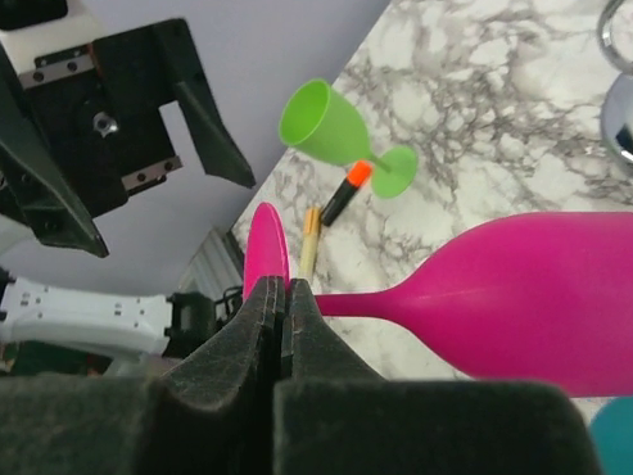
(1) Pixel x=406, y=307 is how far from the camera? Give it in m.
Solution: 0.192
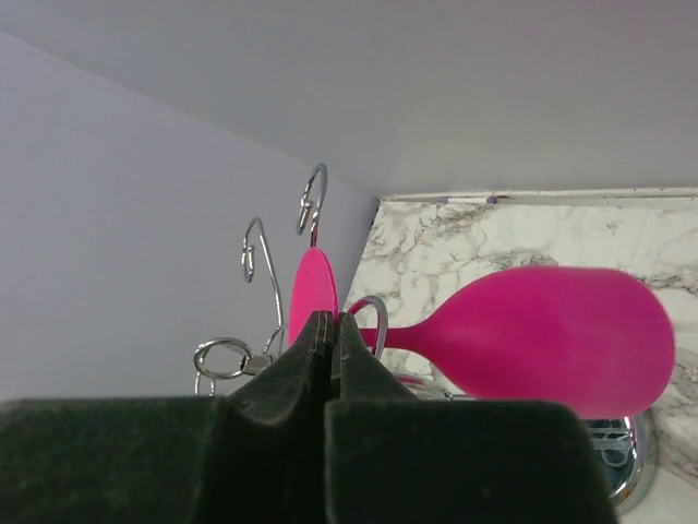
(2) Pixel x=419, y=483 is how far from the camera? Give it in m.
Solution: 0.029
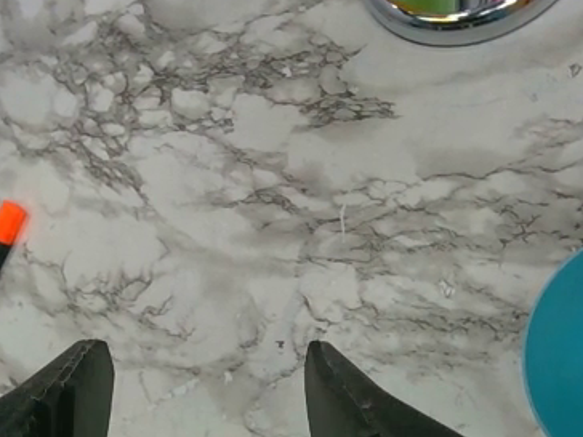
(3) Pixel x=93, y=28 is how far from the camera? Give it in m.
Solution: 0.558
